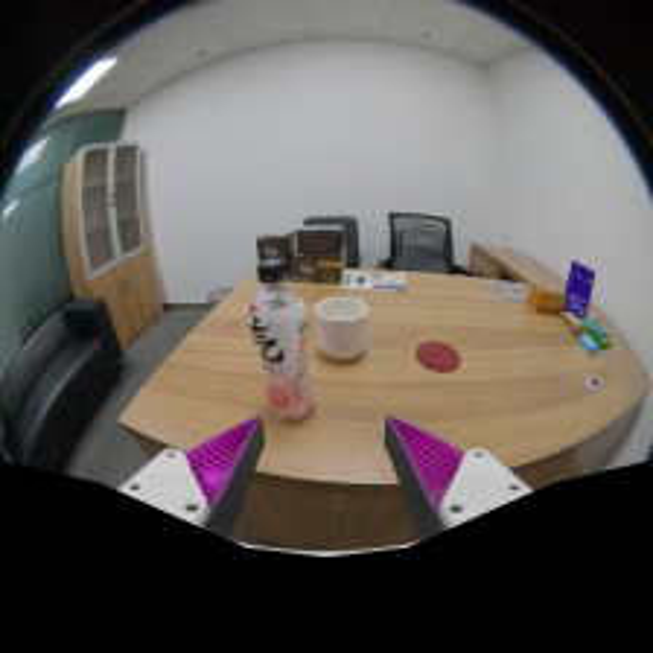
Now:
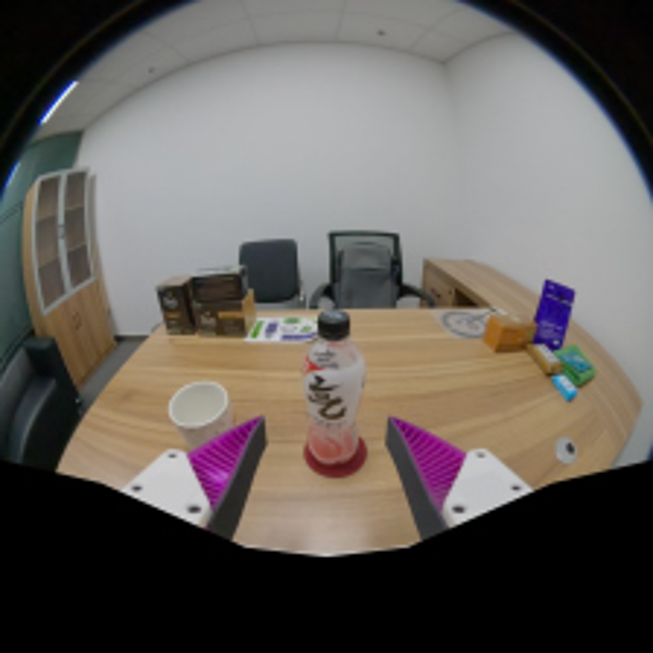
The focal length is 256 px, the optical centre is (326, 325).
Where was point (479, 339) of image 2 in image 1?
[523, 303]
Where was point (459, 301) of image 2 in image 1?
[503, 278]
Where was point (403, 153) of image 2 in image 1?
[452, 146]
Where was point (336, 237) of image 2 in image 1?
[395, 217]
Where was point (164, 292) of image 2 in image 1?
[265, 243]
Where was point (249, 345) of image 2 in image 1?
[344, 290]
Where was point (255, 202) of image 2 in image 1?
[316, 181]
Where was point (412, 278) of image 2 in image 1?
[461, 259]
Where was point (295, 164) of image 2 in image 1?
[355, 149]
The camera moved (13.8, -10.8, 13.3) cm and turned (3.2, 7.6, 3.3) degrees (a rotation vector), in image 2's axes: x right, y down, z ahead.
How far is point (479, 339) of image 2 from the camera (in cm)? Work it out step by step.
Match in image 1: (523, 303)
Lens distortion: too large to triangulate
Depth by eye ≈ 59.9 cm
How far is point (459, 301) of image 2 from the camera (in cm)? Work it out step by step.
Match in image 1: (503, 278)
Lens distortion: too large to triangulate
Depth by eye ≈ 111.5 cm
